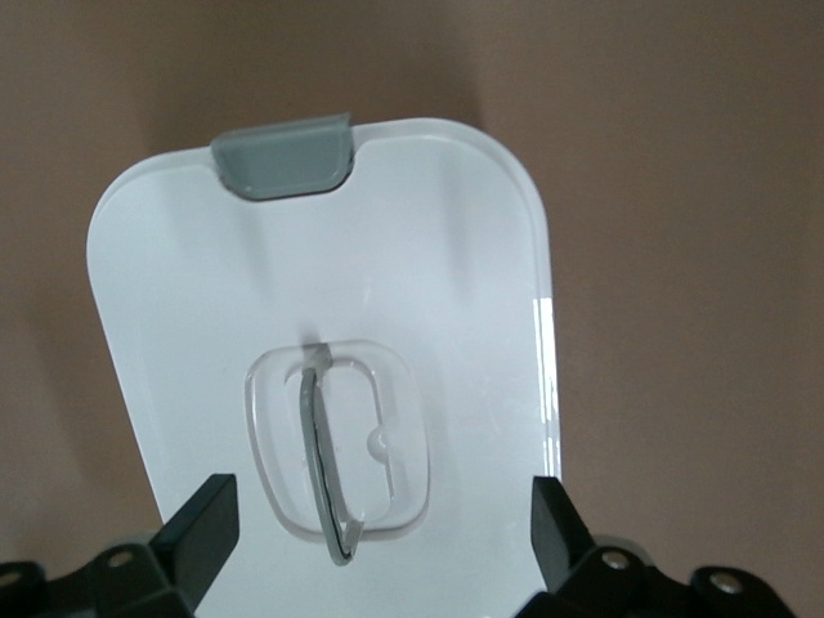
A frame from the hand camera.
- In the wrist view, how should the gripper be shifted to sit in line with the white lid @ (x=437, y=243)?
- Move 0.8 inches right and 3.5 inches up to align with the white lid @ (x=437, y=243).
